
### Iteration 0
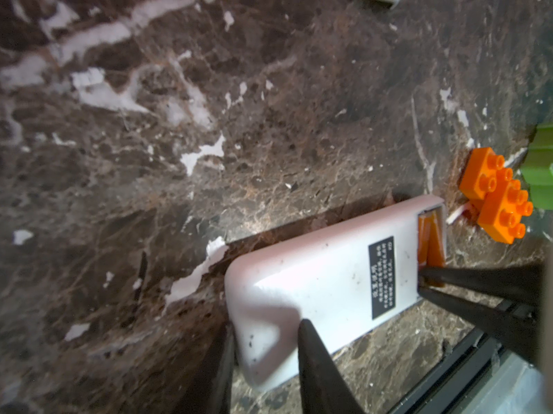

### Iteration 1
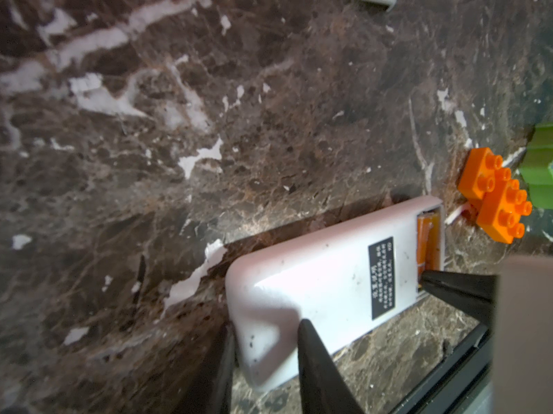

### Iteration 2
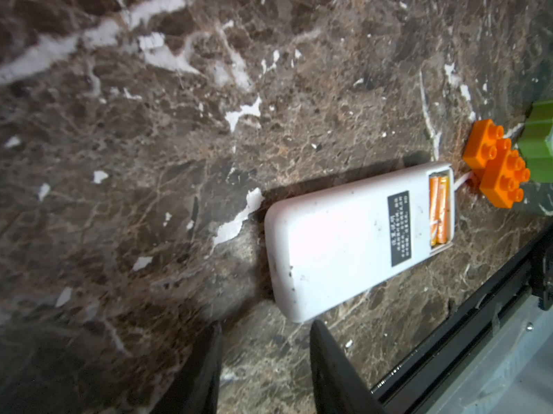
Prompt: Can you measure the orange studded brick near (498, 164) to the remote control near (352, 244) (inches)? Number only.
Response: 5.9

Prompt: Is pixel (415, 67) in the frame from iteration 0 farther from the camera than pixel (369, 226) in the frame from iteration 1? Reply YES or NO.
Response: YES.

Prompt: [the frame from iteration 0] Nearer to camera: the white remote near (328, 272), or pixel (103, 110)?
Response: pixel (103, 110)

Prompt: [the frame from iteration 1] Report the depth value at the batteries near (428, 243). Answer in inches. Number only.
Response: 5.3

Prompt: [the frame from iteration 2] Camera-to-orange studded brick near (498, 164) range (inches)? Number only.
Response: 7.1

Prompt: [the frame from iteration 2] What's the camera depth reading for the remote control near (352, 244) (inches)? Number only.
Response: 4.6

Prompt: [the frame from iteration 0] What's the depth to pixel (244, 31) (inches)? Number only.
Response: 3.6

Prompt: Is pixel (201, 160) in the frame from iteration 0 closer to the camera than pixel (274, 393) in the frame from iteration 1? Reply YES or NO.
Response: YES.

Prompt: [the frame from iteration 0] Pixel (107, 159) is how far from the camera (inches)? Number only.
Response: 2.9

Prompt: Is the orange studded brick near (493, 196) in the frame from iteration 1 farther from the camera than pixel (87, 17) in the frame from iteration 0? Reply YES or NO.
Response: YES.

